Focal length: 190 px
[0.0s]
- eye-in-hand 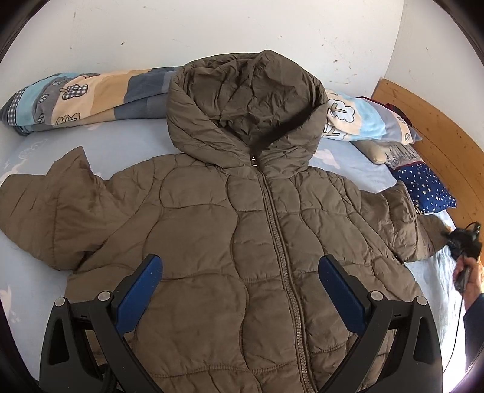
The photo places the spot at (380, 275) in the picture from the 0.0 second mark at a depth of 8.0 inches.
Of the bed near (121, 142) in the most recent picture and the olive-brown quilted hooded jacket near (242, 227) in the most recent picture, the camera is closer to the olive-brown quilted hooded jacket.
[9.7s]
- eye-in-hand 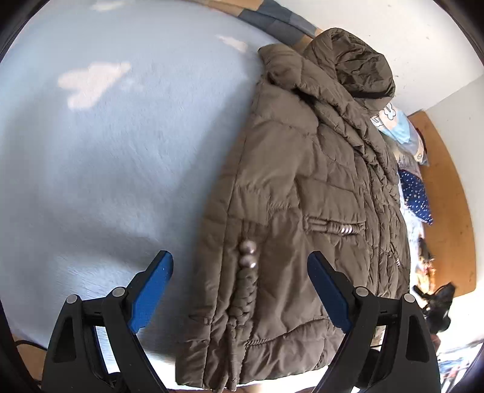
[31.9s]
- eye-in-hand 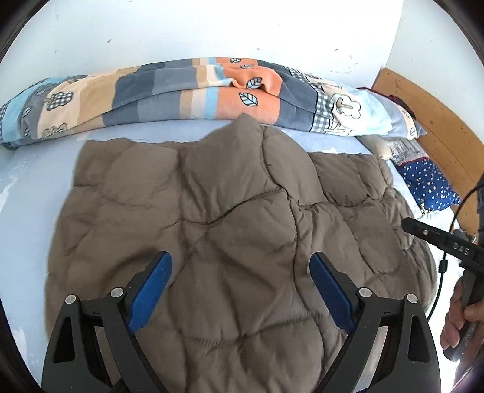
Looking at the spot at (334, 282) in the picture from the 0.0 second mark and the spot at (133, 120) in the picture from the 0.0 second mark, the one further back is the spot at (133, 120) in the picture from the 0.0 second mark.
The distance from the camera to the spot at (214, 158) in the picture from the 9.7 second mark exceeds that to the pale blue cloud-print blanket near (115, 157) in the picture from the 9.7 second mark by 1.8 inches.
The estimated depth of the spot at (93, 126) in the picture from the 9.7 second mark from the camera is 4.5 inches.
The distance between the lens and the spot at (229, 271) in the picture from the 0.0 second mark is 7.3 inches.
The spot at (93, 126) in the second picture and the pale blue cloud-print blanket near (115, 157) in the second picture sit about 1.7 inches from each other.
